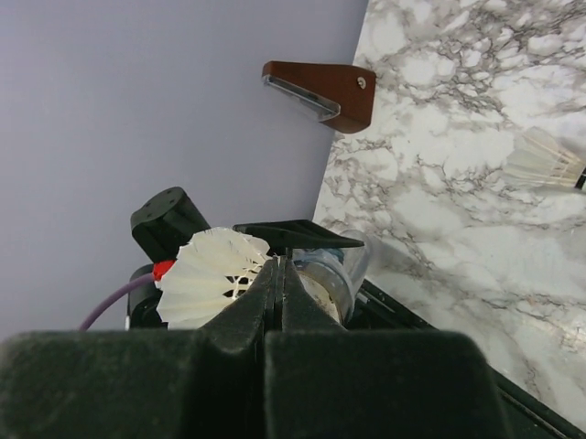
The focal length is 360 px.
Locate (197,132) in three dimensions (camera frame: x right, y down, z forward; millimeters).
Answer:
(-184, -168, 673)

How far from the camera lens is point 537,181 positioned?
38.6 centimetres

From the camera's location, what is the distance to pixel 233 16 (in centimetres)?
64.4

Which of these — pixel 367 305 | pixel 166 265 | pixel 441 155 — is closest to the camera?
pixel 166 265

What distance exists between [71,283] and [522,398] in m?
0.71

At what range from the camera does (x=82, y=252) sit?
2.114 feet

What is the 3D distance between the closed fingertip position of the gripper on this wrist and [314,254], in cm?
14.5

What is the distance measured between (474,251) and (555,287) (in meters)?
0.10

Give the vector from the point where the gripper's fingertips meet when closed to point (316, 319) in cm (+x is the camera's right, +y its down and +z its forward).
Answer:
(1.1, 0.4, -6.4)

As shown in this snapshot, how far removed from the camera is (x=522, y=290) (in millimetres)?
392

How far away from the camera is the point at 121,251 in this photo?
67.4cm

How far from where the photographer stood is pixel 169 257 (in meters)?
0.39

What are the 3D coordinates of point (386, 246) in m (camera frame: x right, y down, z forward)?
(0.148, 0.041, 0.584)

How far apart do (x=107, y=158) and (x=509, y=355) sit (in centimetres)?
66.0

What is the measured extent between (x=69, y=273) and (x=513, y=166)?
718mm

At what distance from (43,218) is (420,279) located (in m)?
0.62

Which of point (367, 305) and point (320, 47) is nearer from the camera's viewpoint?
point (367, 305)

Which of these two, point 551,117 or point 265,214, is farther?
point 265,214

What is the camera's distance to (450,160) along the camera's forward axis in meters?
0.49

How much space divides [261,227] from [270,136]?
1.438ft

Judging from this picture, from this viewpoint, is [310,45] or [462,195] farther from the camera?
[310,45]

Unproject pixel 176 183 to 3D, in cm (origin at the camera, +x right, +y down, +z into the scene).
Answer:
(-22.7, -7.2, 68.2)

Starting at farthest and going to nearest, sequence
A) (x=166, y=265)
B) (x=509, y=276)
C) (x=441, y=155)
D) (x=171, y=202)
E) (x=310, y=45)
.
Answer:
1. (x=310, y=45)
2. (x=441, y=155)
3. (x=509, y=276)
4. (x=171, y=202)
5. (x=166, y=265)

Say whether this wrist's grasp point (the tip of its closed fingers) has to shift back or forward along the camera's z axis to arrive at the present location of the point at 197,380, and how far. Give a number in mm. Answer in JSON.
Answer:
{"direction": "back", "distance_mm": 110}

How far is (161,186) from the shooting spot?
0.67 m

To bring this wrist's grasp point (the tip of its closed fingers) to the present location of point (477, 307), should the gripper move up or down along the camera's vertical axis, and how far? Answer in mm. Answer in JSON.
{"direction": "down", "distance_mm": 86}

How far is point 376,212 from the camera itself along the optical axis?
0.61m
